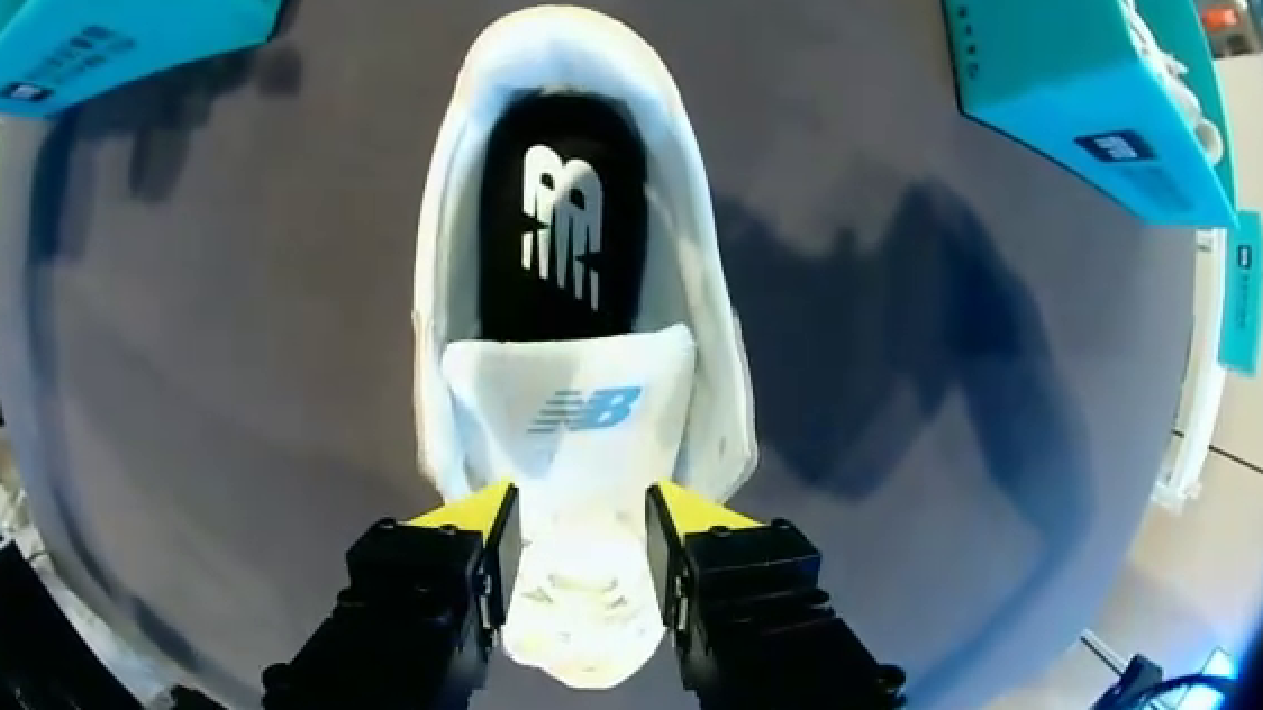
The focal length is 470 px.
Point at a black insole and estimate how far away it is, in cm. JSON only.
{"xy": [562, 194], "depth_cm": 16.7}
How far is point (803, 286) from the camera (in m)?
0.21
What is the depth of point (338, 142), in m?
0.20
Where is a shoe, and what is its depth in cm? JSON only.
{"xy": [583, 374], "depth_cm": 11.4}
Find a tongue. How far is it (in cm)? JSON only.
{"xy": [578, 421], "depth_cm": 11.7}
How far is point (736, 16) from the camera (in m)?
0.20
